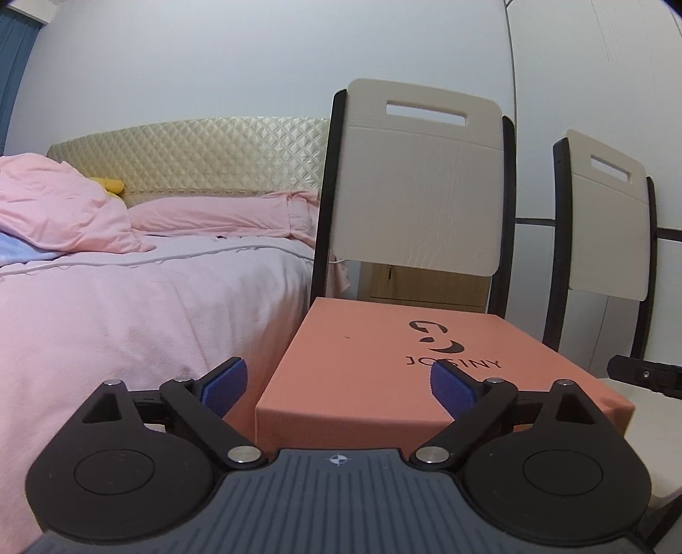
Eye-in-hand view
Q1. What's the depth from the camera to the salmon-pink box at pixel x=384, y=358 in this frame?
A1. 10.1 in

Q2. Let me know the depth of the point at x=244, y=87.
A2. 48.6 in

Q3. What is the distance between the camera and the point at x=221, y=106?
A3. 49.1 in

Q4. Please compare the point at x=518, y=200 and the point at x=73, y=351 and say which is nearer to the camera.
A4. the point at x=73, y=351

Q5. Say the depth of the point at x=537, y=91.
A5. 40.2 in

